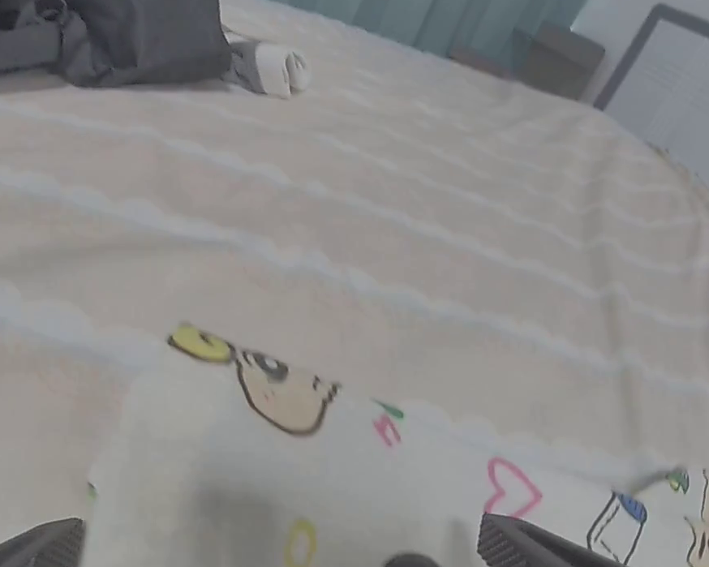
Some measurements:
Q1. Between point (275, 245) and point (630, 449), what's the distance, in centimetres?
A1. They're about 22.5 centimetres apart.

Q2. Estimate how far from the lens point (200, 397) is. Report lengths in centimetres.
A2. That's 8.1 centimetres.

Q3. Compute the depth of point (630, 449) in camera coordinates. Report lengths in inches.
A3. Around 8.2 inches.

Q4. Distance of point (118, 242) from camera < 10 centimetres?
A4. no

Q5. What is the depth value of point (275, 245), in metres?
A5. Close to 0.207 metres.

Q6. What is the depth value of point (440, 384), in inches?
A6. Roughly 7.2 inches.

